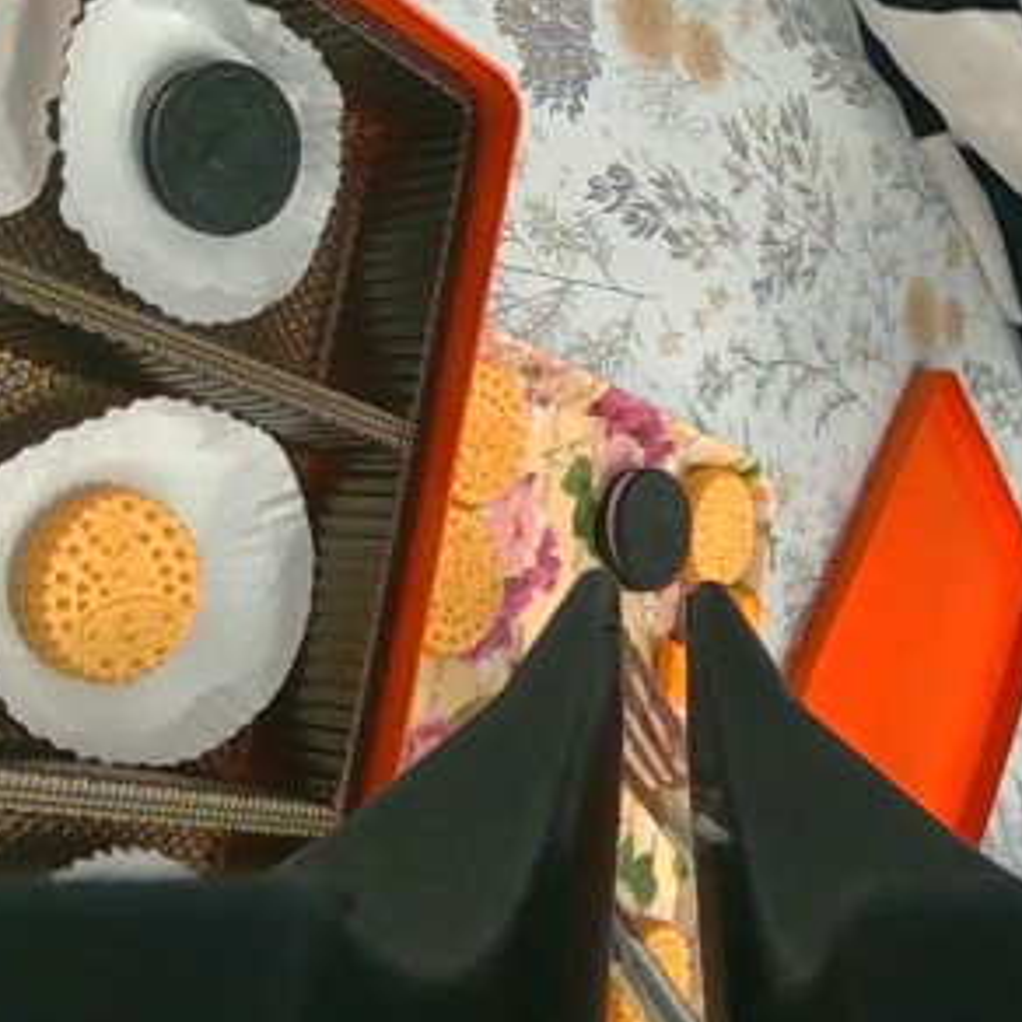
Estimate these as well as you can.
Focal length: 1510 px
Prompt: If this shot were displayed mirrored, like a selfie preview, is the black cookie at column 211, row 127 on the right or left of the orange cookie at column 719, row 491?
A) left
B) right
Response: B

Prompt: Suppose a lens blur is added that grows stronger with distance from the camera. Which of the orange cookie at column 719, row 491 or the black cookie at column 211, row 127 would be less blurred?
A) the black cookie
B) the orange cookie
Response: A

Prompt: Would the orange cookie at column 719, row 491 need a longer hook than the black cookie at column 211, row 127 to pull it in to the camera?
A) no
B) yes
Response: B

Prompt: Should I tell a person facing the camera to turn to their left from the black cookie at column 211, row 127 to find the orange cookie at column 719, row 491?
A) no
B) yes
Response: B

